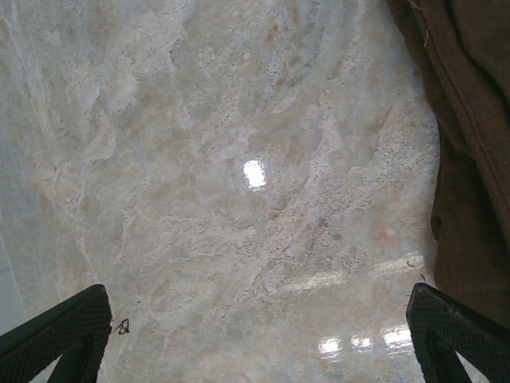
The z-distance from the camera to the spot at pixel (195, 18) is 22.7 cm.
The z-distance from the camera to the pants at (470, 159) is 17.6 cm.
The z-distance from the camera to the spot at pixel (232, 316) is 24.1 cm.
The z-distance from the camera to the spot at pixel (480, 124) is 15.7 cm.
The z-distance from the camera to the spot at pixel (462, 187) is 18.1 cm.
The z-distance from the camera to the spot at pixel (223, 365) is 24.8 cm.
